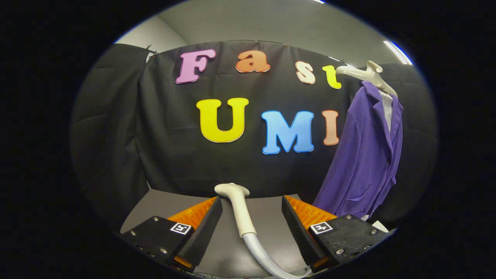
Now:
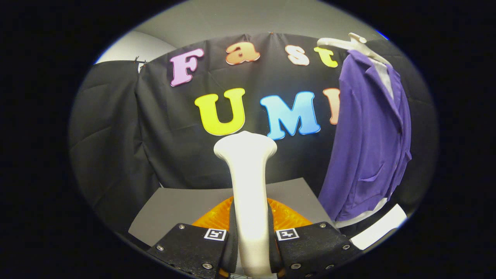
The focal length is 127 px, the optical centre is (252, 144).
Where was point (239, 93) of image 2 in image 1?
[243, 102]
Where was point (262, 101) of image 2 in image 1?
[263, 115]
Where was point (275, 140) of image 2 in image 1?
[269, 154]
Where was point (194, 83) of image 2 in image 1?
[199, 84]
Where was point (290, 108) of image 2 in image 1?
[289, 125]
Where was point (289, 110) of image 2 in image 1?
[288, 127]
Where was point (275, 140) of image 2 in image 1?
[270, 154]
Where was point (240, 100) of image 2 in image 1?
[242, 110]
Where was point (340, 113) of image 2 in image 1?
[342, 142]
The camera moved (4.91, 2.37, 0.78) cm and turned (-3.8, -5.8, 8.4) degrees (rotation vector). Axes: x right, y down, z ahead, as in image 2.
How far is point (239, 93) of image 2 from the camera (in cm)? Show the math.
Match in image 1: (243, 102)
Lens distortion: too large to triangulate
Estimated depth ≈ 71.4 cm
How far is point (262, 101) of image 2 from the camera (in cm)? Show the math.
Match in image 1: (263, 115)
Lens distortion: too large to triangulate
Estimated depth ≈ 72.8 cm
